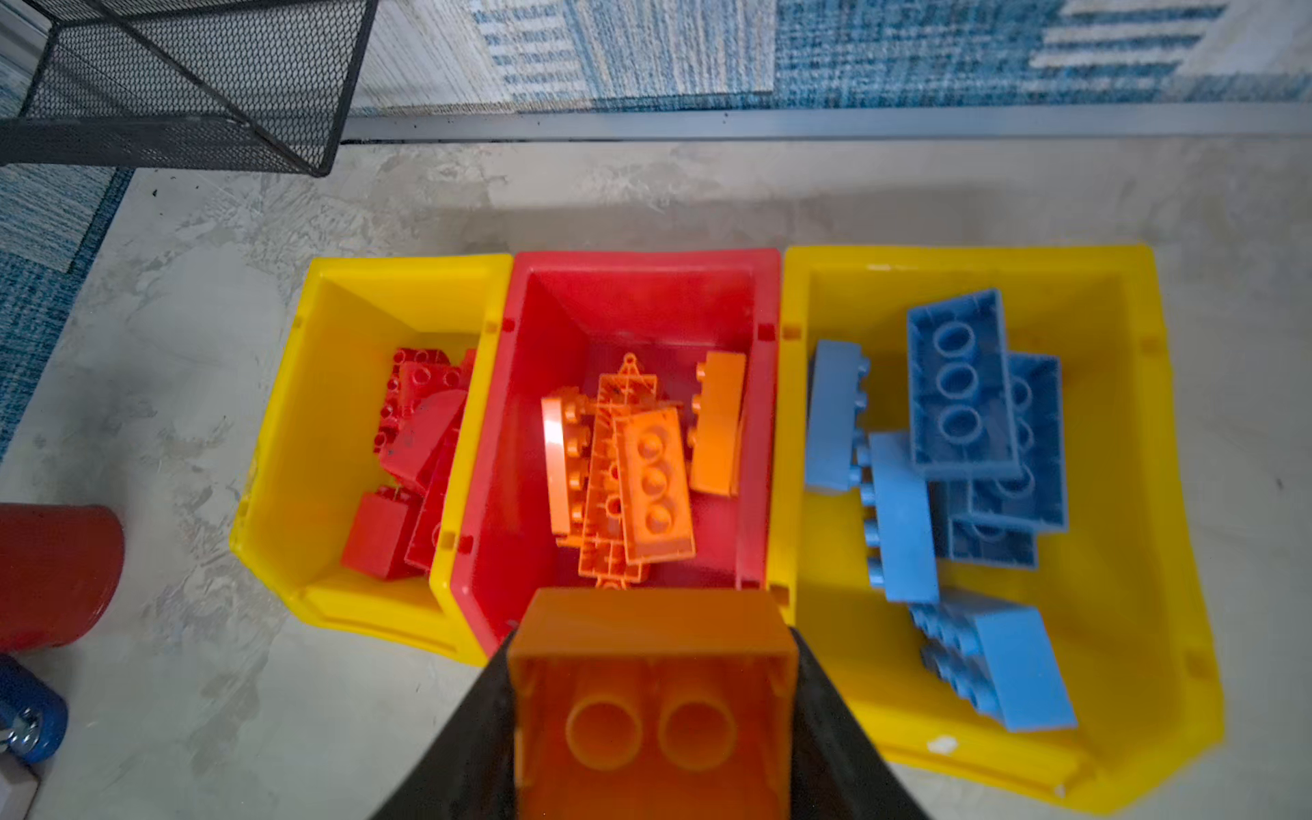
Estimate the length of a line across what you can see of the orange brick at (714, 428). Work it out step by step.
True span ~ 6.4 cm
Edge pixels: (710, 493), (720, 352)
Span in pixels = sqrt((720 - 710)**2 + (493 - 352)**2) = 141 px
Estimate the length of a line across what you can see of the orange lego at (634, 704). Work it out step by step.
True span ~ 3.8 cm
Edge pixels: (515, 704), (793, 704)
Span in pixels = 793 - 515 = 278 px
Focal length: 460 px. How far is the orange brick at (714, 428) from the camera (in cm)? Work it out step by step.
Distance from the camera = focal length * true span / span in pixels = 460 * 6.4 / 141 = 20.9 cm
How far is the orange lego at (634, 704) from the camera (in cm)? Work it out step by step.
Distance from the camera = focal length * true span / span in pixels = 460 * 3.8 / 278 = 6.3 cm
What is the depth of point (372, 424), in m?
0.28
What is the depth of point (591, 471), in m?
0.24
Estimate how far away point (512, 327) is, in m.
0.21
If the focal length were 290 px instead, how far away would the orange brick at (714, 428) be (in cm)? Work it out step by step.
Distance from the camera = focal length * true span / span in pixels = 290 * 6.4 / 141 = 13.2 cm
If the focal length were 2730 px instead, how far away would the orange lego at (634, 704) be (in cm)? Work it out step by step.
Distance from the camera = focal length * true span / span in pixels = 2730 * 3.8 / 278 = 37.3 cm
